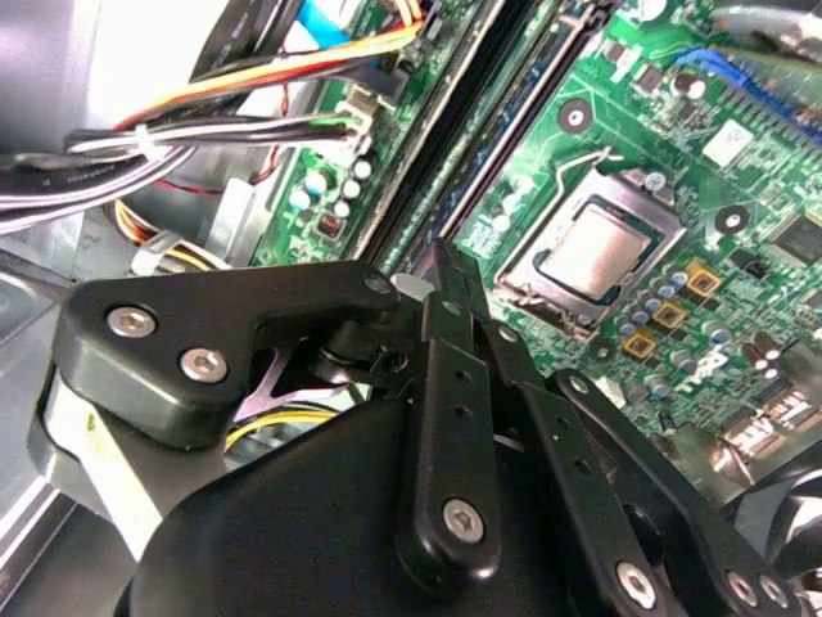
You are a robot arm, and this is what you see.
Does the CPU socket measure narrower than 10 centimetres? (yes/no) yes
Camera directions only: what left/right, up/down and forward/back move takes the CPU socket seen at (x=581, y=262) to the motherboard seen at (x=626, y=180)? 1.1 centimetres to the right; 2.9 centimetres up; 1.7 centimetres back
